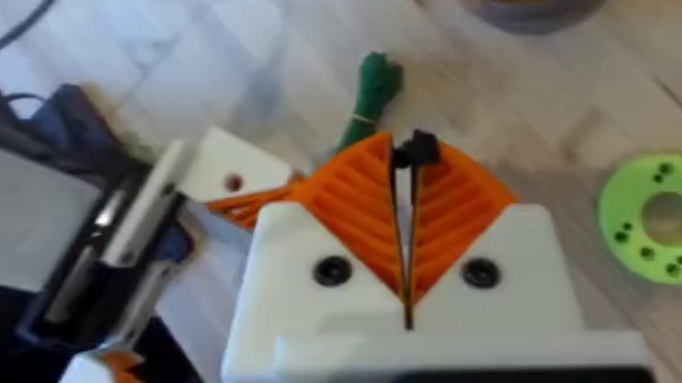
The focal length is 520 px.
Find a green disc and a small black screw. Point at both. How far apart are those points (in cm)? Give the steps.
Green disc: at (681, 263), depth: about 37.5 cm
Small black screw: at (481, 273), depth: about 14.0 cm
Gap in the image plane: about 18.9 cm
Depth gap = 37.5 - 14.0 = 23.5 cm
Straight-line distance = sqrt(gap in the image plane^2 + depth gap^2) = sqrt(18.9^2 + 23.5^2) = 30.2 cm
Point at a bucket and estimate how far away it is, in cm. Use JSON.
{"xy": [551, 0], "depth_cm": 36.9}
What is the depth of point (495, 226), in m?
0.156
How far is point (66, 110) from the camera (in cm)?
51.0
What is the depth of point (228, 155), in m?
0.286
